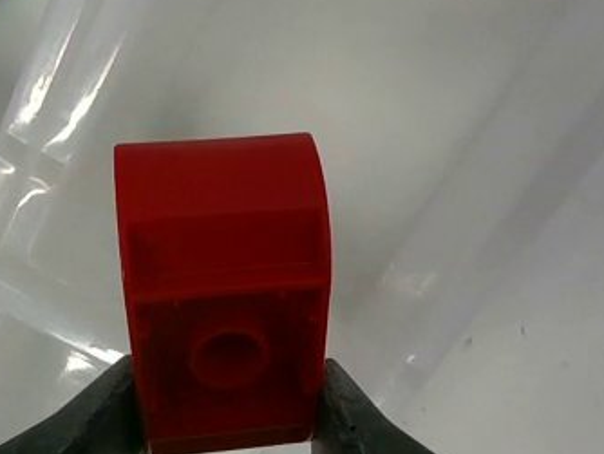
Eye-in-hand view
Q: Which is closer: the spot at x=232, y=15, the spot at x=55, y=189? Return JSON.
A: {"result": "spot at x=55, y=189"}
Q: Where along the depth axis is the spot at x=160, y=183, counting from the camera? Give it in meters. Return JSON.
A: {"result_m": 0.106}
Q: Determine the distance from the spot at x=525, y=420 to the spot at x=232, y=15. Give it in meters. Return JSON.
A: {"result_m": 0.189}
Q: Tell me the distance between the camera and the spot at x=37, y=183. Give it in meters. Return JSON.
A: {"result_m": 0.184}
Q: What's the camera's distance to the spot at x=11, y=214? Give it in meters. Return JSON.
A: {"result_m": 0.185}
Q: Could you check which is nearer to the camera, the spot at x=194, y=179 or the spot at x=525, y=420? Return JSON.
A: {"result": "spot at x=194, y=179"}
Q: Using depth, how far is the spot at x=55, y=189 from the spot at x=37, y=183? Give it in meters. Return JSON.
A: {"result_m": 0.005}
